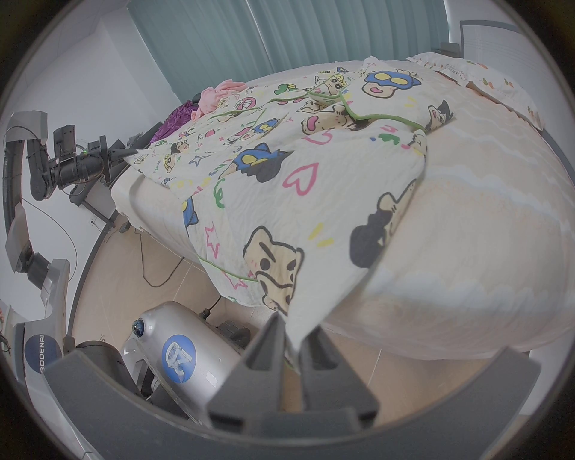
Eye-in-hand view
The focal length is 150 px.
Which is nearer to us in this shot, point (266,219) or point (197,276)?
point (266,219)
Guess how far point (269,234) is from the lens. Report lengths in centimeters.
8.2
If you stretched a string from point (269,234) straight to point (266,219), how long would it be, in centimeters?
0.9
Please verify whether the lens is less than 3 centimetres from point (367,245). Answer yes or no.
No.
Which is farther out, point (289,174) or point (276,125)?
point (276,125)
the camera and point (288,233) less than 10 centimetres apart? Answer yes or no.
Yes.
